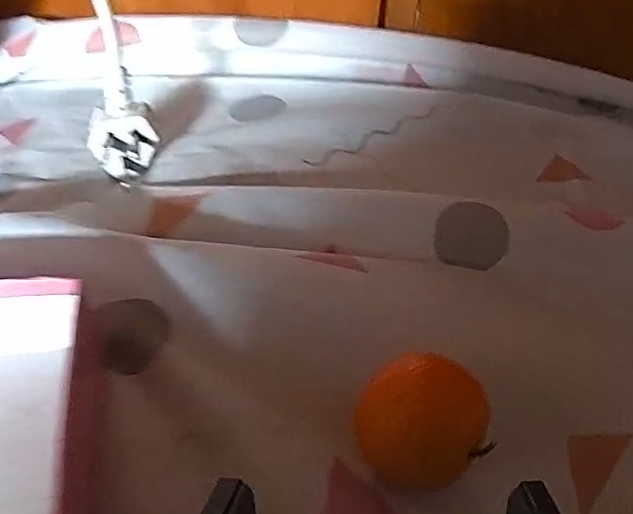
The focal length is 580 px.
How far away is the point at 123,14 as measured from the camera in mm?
343

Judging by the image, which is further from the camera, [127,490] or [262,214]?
[262,214]

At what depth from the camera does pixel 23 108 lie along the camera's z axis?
0.31m

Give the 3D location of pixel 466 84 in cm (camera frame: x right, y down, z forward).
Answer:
(8.8, -10.7, 33.1)

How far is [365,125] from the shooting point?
293 mm

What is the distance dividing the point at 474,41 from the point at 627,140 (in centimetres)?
11.5

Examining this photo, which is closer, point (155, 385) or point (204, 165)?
point (155, 385)

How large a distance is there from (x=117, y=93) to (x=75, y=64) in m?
0.10

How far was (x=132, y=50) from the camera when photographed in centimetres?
31.6

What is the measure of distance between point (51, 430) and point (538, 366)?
0.17m

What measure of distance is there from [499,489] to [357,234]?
0.369ft

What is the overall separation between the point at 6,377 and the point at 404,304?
14.4 centimetres

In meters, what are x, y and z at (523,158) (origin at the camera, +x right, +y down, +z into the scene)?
(0.106, -0.053, 0.283)

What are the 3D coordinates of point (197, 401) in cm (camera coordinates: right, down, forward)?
(-3.8, 4.4, 17.4)

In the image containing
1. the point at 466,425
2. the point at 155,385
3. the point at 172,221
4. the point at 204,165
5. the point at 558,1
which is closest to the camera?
the point at 466,425

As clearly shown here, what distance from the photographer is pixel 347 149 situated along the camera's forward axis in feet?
0.91

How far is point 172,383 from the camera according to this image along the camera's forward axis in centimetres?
17.8

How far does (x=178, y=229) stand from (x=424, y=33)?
0.22 m

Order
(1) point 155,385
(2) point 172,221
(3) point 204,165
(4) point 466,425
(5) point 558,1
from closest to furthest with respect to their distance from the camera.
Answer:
(4) point 466,425, (1) point 155,385, (2) point 172,221, (3) point 204,165, (5) point 558,1

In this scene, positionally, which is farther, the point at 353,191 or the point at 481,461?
the point at 353,191

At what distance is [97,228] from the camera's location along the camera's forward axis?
0.21m

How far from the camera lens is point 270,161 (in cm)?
26.9

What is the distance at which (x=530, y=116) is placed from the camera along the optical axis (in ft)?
1.02
